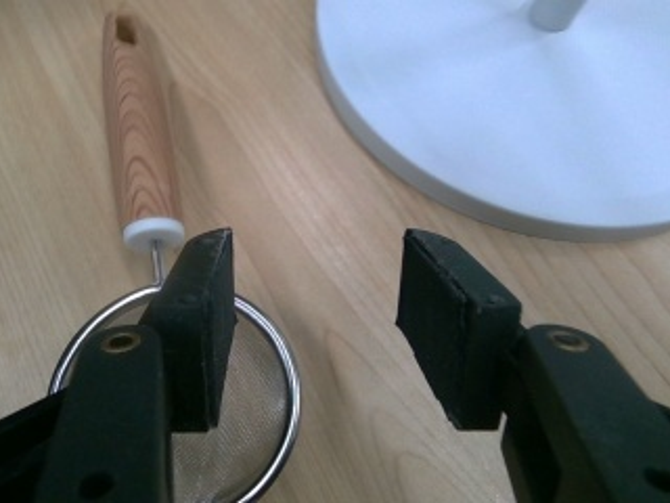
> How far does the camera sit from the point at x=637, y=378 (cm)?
16.5
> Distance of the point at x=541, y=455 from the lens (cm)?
6.7
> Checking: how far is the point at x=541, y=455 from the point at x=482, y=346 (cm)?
1.8
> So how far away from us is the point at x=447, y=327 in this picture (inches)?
3.3
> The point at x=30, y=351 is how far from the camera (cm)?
15.0
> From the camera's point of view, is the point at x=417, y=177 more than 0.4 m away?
no
